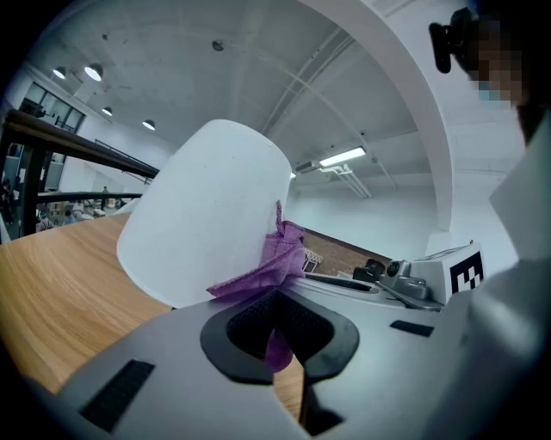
**Say the depth of the spot at (x=369, y=176). Measure in cm.**
290 centimeters

**The spot at (x=301, y=122) and the spot at (x=369, y=176): distance, in cm?**
223 centimeters

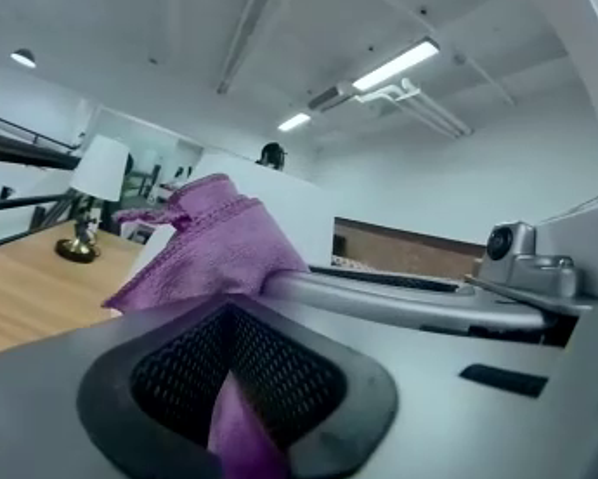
**Say the depth of the spot at (x=25, y=80). Measure in cm.**
309 centimeters

**The spot at (x=25, y=80) and the spot at (x=305, y=61): distance, in cm?**
644 centimeters

